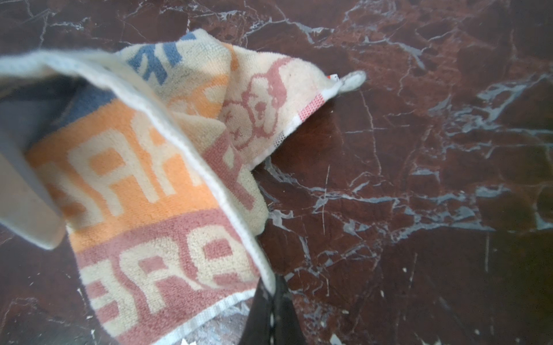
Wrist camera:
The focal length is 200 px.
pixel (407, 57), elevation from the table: 0.0 centimeters
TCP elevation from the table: 3.2 centimeters
